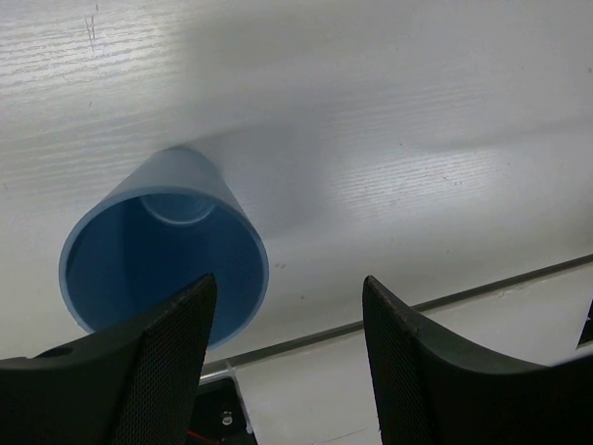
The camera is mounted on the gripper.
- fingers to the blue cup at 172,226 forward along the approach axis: 105 millimeters
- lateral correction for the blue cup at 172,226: Left
